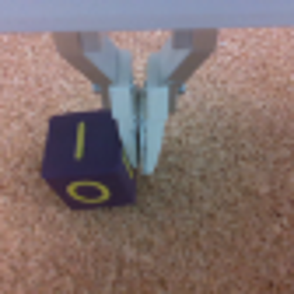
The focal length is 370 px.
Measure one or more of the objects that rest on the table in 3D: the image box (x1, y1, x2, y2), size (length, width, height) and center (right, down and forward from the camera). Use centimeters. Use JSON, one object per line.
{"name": "dark purple cube", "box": [42, 108, 136, 210], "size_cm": [3.7, 3.1, 5.0], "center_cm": [-2.5, 1.0, 17.5]}

